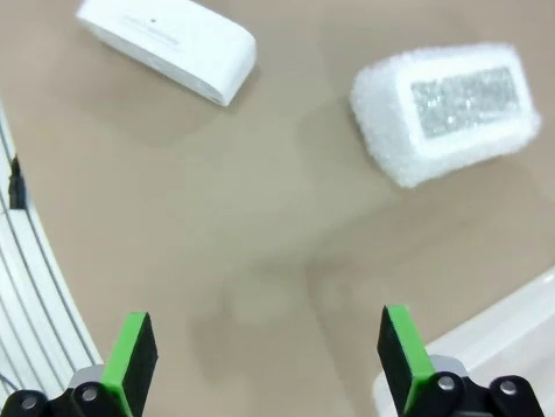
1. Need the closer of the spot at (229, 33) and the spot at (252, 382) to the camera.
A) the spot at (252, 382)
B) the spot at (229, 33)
B
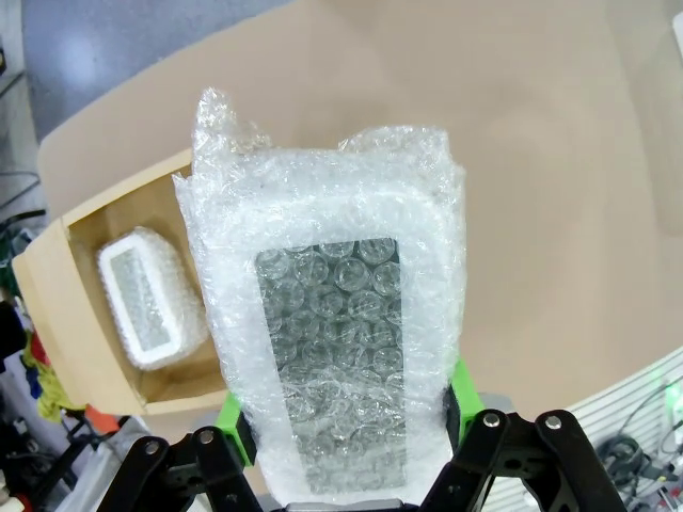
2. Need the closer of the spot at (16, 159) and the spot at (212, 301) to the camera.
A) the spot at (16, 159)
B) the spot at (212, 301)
B
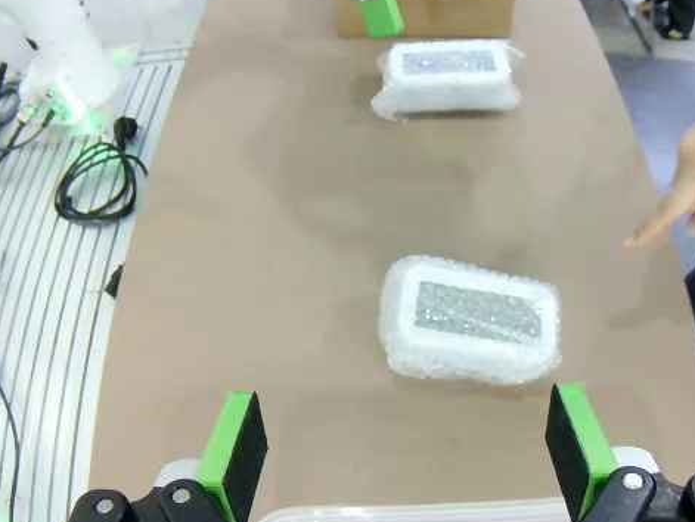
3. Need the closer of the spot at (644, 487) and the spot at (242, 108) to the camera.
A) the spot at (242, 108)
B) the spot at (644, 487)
B
